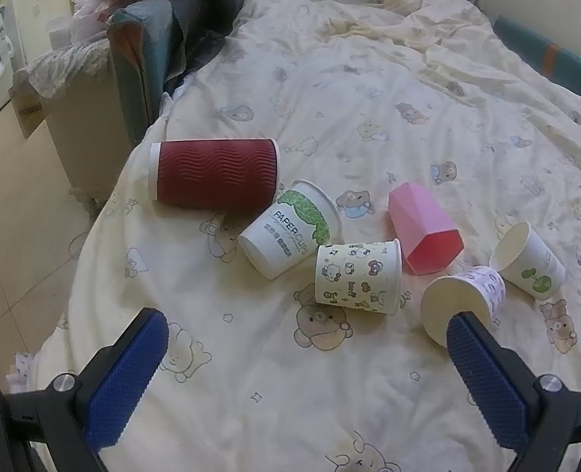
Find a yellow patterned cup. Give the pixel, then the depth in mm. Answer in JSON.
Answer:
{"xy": [358, 276], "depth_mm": 265}

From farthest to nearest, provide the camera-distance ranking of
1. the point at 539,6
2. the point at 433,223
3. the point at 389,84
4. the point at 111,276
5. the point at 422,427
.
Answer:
the point at 539,6 > the point at 389,84 > the point at 433,223 > the point at 111,276 > the point at 422,427

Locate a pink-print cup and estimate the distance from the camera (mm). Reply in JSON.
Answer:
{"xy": [462, 301], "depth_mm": 245}

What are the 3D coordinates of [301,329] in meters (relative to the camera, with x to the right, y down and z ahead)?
(0.010, 0.082, 0.279)

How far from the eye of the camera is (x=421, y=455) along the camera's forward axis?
0.197 metres

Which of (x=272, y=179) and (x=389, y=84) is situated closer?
(x=272, y=179)

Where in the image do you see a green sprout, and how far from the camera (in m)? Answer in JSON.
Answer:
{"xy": [529, 261], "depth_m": 0.284}

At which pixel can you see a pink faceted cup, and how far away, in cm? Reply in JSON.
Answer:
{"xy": [422, 231], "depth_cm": 30.5}

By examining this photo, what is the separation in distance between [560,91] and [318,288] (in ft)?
3.278

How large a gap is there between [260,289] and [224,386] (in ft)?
0.334

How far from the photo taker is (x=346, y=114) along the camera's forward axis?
54.1 cm

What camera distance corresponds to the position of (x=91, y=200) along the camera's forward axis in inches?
38.32

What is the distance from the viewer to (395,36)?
0.993 metres

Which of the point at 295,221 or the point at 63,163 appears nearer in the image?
the point at 295,221

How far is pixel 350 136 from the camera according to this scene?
498mm

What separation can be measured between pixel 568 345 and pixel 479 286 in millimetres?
179

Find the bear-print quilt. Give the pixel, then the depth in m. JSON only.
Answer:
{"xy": [282, 399], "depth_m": 0.228}

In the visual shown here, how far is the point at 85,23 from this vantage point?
607 mm

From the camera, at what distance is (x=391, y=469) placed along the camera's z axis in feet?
0.621

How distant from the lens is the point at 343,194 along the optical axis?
0.408m

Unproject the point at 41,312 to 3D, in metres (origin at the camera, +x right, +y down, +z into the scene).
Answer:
(-0.741, 0.236, 0.756)

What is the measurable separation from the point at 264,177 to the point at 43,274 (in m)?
0.952

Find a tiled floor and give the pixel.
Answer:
[0, 218]
